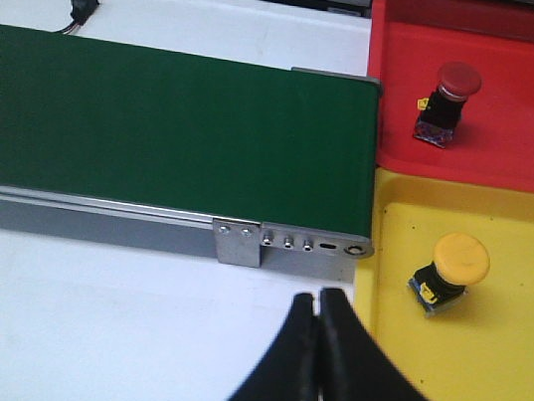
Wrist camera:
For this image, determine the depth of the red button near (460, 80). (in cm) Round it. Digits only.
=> 41
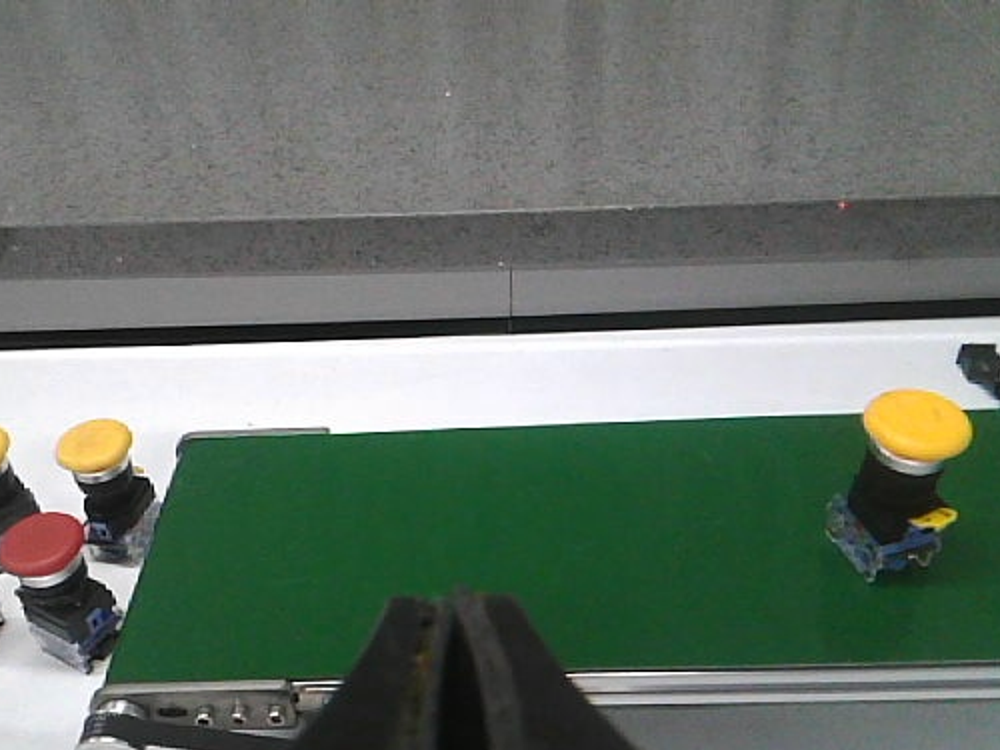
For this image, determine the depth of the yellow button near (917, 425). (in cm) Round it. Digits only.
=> 38
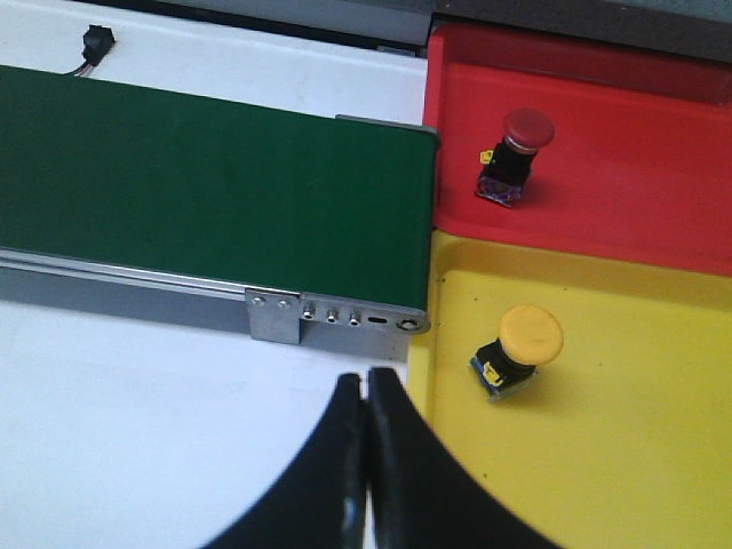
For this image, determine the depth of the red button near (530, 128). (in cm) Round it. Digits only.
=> 41
